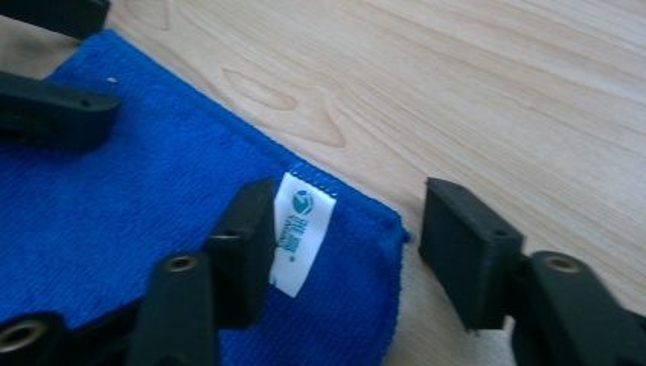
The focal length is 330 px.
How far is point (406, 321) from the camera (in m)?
0.101
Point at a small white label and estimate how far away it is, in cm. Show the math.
Location: (303, 206)
Opposite edges: (277, 285), (310, 185)
Size in pixels = √((310 - 277)² + (285 - 185)²) = 105 px
Real size ≈ 2.8 cm
Distance = focal length · real size / size in pixels = 330 · 2.8 / 105 = 8.8 cm
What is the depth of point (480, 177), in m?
0.116
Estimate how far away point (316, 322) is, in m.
0.082
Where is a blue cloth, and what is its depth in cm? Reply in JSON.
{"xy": [108, 208], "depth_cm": 9.7}
